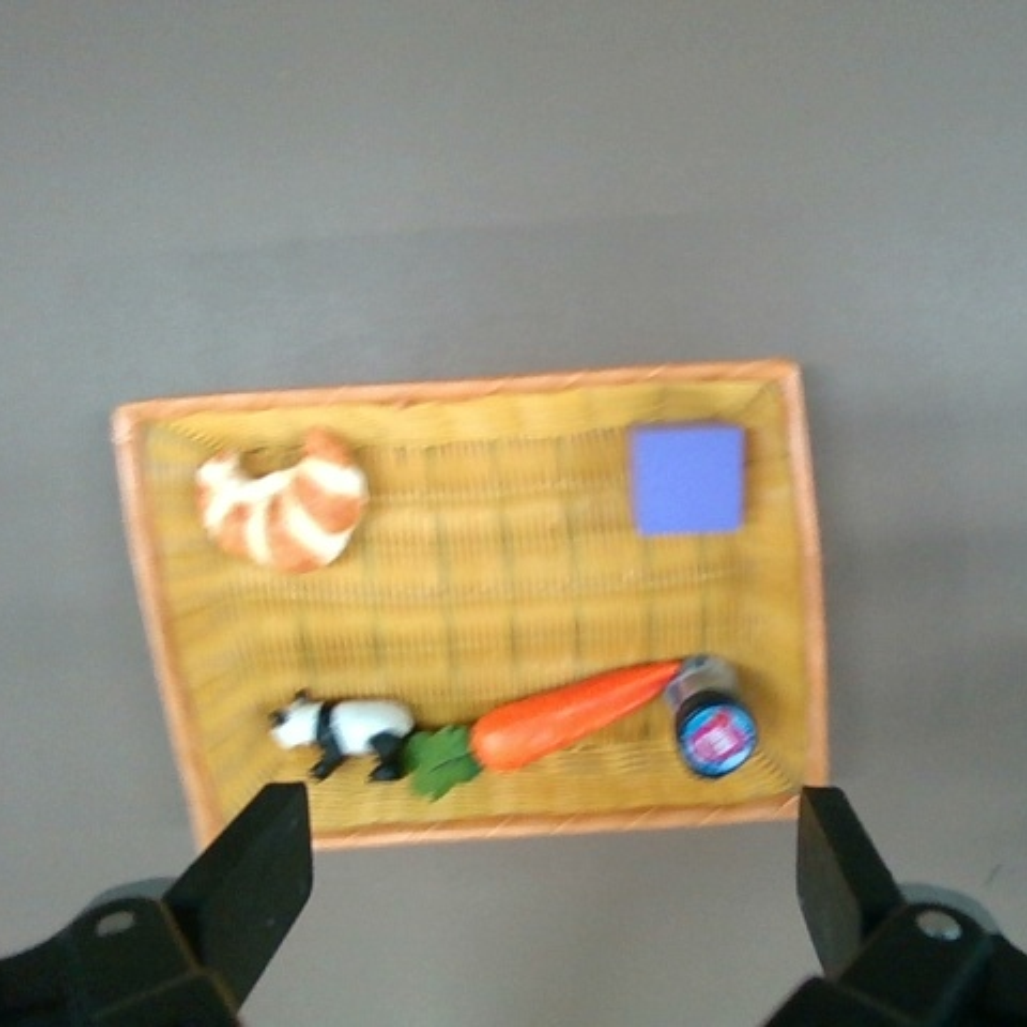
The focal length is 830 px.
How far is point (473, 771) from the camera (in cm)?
54.2
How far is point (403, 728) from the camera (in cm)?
53.6
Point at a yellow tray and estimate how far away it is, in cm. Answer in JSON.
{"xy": [497, 578], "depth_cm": 55.1}
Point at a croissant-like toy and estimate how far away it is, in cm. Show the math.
Location: (287, 518)
Opposite edges: (206, 528), (365, 485)
Size in pixels = √((365 - 206)² + (528 - 485)²) = 165 px
True size ≈ 10.1 cm
Distance from the camera = focal length × true size / size in pixels = 830 × 10.1 / 165 = 50.8 cm
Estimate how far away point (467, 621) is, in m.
0.56
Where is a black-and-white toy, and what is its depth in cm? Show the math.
Location: (345, 728)
Opposite edges: (273, 731), (403, 745)
Size in pixels = √((403 - 273)² + (745 - 731)²) = 131 px
True size ≈ 8.5 cm
Distance from the camera = focal length × true size / size in pixels = 830 × 8.5 / 131 = 53.9 cm
